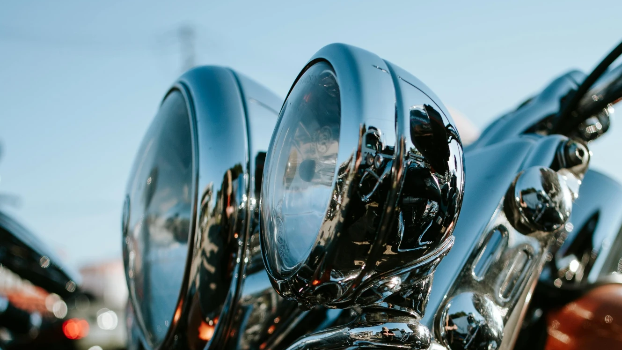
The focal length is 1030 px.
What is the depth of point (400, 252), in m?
0.556
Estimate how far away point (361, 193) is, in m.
0.536
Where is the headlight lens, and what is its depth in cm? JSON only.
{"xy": [159, 218], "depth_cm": 71.7}
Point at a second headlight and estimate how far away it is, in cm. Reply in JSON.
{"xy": [357, 181], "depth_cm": 53.4}
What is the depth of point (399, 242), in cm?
55.2
